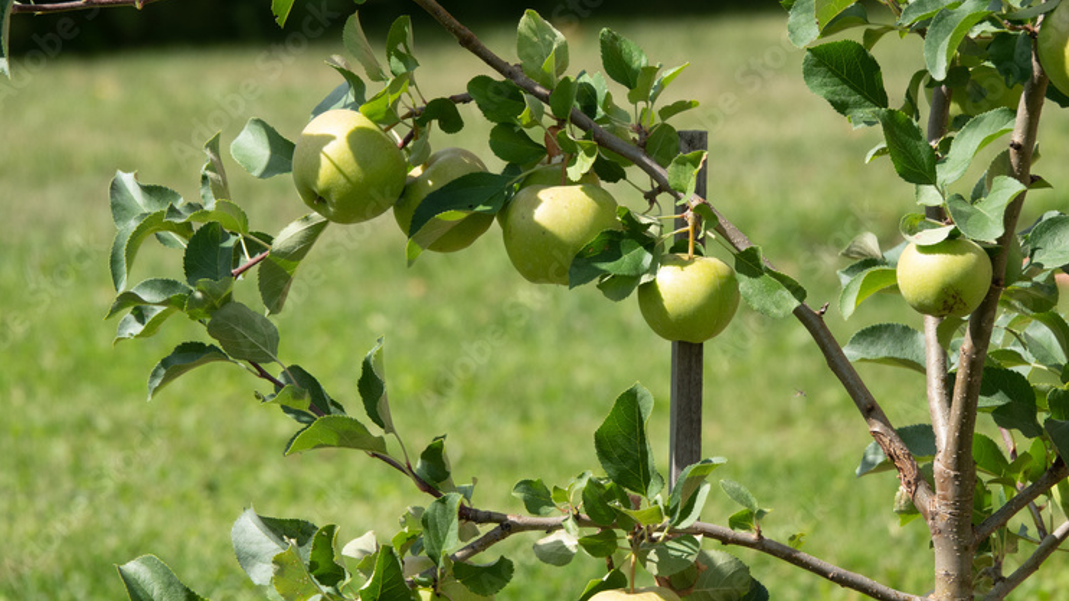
Along the viewing direction, how far away is the tree branch at [719, 225]? Roughly is fine. -> 1.2 meters
Need the cluster of green apples at [526, 221]'s length. Roughly is fine. -> 0.3 meters
